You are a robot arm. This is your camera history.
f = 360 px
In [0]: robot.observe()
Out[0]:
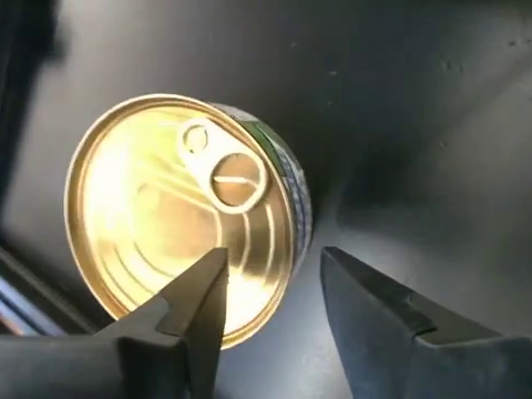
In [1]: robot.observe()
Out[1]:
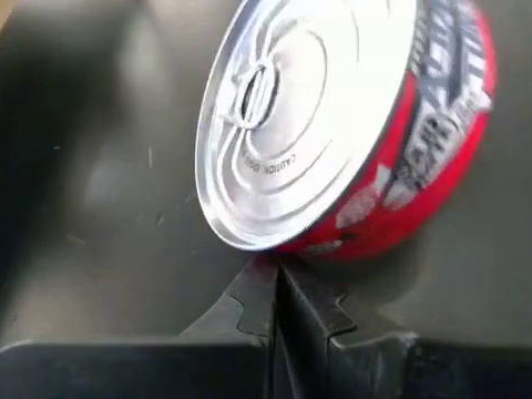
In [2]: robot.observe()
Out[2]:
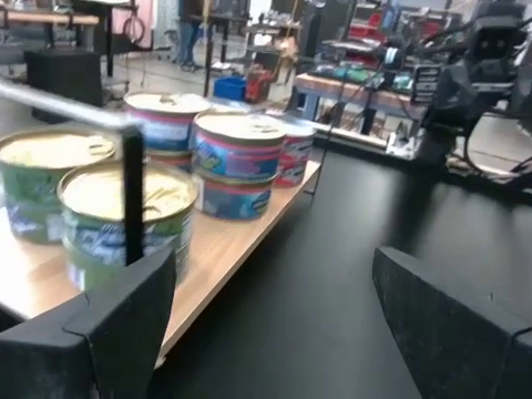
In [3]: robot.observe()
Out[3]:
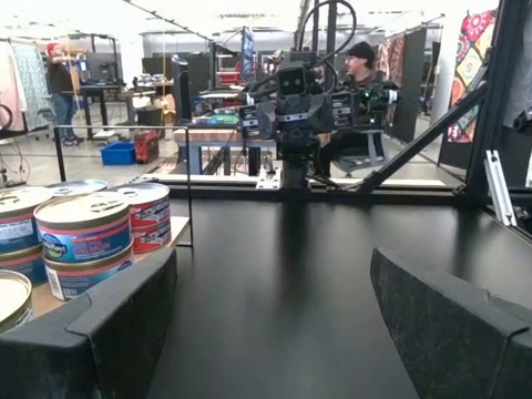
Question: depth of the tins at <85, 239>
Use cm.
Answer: The camera is 30.8 cm from the tins at <85, 239>.

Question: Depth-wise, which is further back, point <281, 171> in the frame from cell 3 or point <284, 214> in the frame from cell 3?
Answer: Point <281, 171> in the frame from cell 3 lies farther out.

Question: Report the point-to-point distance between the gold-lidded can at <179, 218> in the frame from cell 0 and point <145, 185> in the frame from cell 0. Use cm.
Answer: That's roughly 1.6 cm.

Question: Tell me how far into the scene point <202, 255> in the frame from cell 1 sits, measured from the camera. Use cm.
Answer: The camera is 13.5 cm from point <202, 255> in the frame from cell 1.

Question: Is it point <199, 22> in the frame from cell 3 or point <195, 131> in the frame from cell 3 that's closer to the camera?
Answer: It looks like point <195, 131> in the frame from cell 3 is nearer.

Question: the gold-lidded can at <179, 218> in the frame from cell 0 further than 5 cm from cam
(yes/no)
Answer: yes

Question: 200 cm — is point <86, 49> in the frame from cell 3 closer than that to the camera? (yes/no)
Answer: no

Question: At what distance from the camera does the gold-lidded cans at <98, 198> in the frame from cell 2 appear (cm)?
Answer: That's 21.8 cm.

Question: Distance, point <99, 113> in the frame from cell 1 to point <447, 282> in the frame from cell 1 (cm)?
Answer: That's roughly 17.1 cm.

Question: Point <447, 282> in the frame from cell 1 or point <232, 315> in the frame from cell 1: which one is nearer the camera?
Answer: The nearer one is point <232, 315> in the frame from cell 1.

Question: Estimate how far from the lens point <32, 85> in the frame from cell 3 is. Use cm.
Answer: Maybe 376.9 cm.

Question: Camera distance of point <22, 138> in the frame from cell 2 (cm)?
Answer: Somewhere near 27.6 cm.

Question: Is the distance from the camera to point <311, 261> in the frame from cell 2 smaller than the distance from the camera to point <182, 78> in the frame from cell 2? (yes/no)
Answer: yes

